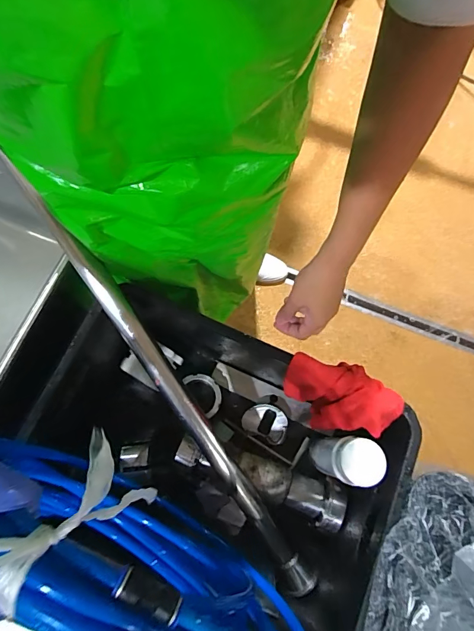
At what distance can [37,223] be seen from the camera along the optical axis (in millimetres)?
1095

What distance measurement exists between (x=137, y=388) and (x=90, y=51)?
2.223 ft

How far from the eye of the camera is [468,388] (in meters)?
1.327

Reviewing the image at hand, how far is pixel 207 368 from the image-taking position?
82.5 cm

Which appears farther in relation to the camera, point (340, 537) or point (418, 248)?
point (418, 248)

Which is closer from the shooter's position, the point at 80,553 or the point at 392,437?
the point at 80,553

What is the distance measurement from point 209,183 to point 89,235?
19.1 cm

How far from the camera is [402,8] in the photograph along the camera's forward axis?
28.3 cm

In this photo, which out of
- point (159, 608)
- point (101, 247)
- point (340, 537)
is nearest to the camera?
point (159, 608)

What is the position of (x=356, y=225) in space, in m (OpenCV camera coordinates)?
(0.125, -0.093, 0.413)

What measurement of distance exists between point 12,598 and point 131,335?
385mm

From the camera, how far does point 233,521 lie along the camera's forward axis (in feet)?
2.413

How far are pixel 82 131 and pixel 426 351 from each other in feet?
4.443

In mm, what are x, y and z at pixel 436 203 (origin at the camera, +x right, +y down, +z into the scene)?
(767, -428, 1520)

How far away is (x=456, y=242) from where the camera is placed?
4.833 feet

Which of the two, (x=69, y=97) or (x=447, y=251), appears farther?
(x=447, y=251)

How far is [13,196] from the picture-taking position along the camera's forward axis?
1094 millimetres

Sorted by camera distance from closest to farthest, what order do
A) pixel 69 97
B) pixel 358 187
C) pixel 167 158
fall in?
1. pixel 69 97
2. pixel 167 158
3. pixel 358 187

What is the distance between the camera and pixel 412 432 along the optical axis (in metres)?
0.559

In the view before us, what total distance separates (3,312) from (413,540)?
100.4 cm

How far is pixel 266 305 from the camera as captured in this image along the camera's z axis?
4.533 feet

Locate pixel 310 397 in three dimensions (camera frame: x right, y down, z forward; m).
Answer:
(0.116, 0.129, 0.624)

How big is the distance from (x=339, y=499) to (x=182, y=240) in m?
0.512
